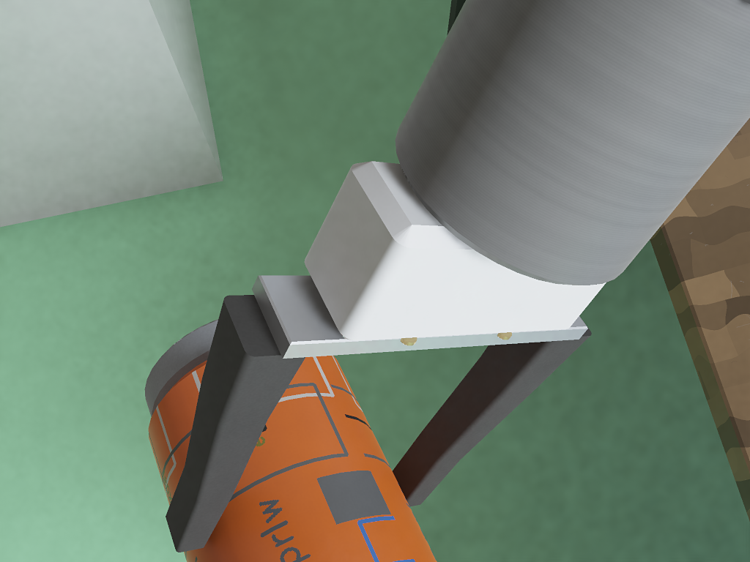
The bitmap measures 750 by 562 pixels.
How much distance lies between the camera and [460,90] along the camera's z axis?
177mm

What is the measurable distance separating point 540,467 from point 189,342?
1154mm

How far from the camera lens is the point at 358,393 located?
1.417 metres

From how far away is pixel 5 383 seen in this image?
1.426 metres

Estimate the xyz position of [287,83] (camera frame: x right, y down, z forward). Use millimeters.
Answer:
(-167, -378, 1606)

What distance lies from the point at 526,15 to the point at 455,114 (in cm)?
2.6

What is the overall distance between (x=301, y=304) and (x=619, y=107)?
9.0 cm

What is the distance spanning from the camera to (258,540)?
260 mm

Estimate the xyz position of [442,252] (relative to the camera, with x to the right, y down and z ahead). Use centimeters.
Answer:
(1.5, -0.6, 19.1)

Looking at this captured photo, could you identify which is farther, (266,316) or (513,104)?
(266,316)

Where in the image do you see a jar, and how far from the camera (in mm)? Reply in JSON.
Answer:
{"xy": [292, 470], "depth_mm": 272}

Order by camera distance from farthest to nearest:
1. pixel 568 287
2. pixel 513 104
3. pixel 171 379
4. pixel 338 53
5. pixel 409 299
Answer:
pixel 338 53 > pixel 171 379 > pixel 568 287 > pixel 409 299 > pixel 513 104

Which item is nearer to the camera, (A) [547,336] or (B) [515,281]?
(B) [515,281]

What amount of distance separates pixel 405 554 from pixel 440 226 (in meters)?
0.124

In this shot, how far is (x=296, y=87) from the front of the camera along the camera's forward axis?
63.12 inches

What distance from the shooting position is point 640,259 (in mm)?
1489

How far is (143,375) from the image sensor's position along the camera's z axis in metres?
1.429

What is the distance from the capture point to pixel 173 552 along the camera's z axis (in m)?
1.338
